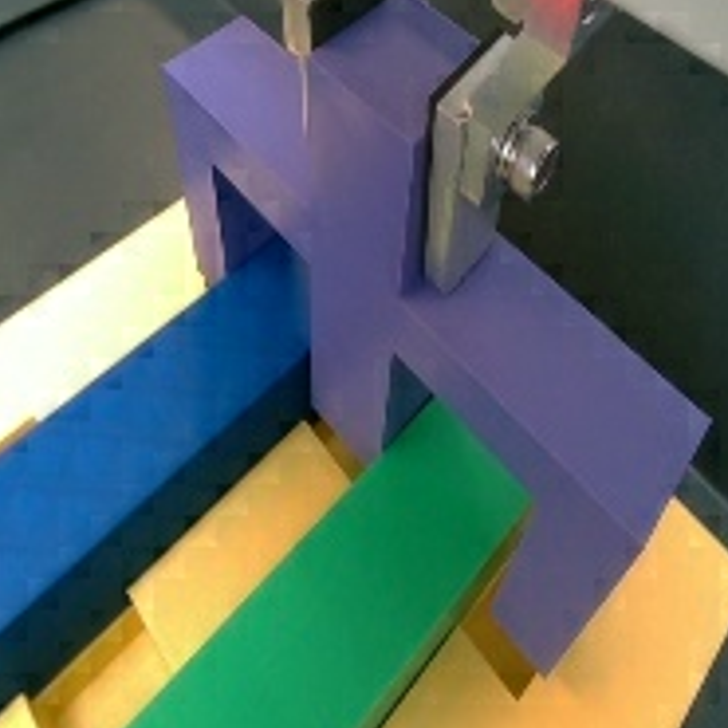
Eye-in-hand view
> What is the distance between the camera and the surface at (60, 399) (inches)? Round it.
8
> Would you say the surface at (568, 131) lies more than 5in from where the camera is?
Yes
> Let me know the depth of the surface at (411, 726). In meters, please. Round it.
0.17
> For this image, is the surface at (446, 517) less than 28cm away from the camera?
Yes
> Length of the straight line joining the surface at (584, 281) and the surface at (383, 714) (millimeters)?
191
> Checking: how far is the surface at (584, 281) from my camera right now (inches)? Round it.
12
